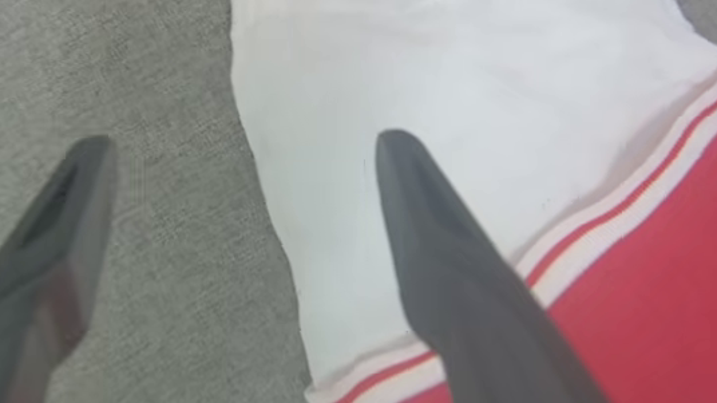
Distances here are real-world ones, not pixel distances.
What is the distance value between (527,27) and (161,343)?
0.15 meters

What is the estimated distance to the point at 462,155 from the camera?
200mm

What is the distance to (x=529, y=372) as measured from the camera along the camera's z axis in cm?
7.1

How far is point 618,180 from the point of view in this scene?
21.0 centimetres

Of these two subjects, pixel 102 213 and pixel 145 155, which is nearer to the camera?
pixel 102 213

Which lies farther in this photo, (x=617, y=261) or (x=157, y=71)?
(x=617, y=261)

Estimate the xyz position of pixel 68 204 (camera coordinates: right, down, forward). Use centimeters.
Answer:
(-3.9, 0.1, 8.7)

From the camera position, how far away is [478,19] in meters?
0.20

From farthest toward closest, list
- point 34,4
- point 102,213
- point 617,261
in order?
point 617,261
point 34,4
point 102,213

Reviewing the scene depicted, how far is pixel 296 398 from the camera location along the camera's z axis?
20.4cm

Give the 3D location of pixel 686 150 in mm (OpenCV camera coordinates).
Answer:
(101, -16, 212)

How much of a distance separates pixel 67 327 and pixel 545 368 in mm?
57

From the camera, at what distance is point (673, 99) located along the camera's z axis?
209 mm

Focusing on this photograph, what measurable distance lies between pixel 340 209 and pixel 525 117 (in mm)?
62

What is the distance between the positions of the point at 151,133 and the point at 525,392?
15.0 cm

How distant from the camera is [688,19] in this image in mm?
219

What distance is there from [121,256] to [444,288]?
0.448 feet

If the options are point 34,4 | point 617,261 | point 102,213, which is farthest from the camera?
point 617,261

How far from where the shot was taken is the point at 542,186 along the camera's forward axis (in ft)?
0.67

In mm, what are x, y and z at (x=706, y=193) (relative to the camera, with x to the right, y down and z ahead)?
(109, -3, 219)

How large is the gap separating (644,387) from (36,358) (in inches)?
7.70

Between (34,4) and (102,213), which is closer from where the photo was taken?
(102,213)

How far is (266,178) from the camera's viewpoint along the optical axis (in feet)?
0.65
